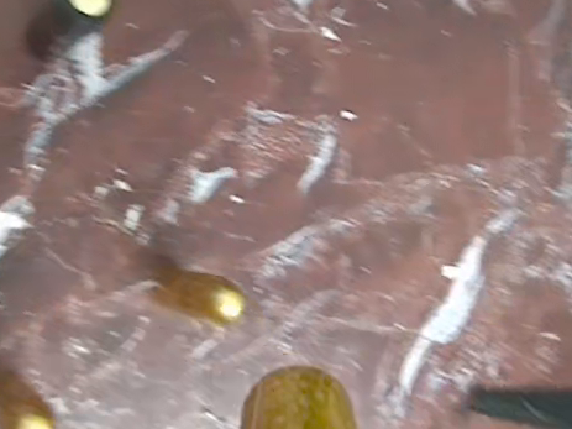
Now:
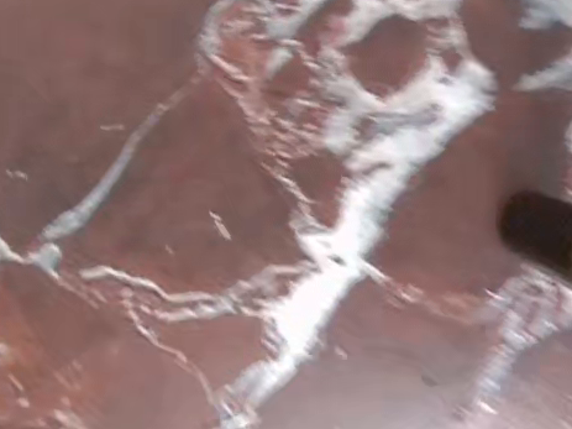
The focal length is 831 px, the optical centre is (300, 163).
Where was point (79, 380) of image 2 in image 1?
out of view
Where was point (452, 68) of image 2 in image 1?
out of view
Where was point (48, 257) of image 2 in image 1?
out of view
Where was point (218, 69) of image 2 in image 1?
out of view
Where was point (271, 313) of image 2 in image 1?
out of view
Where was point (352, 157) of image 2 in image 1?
out of view
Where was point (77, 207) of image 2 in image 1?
out of view
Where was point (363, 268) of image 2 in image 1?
out of view
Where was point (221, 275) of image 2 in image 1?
out of view
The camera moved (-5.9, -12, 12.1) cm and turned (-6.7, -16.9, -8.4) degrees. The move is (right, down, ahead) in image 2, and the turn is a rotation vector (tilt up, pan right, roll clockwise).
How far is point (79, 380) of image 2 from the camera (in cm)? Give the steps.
Match in image 1: out of view, so can't triangulate
Depth by eye ≈ 23.0 cm
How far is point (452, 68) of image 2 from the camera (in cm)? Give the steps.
Match in image 1: out of view, so can't triangulate
Depth by eye ≈ 24.0 cm
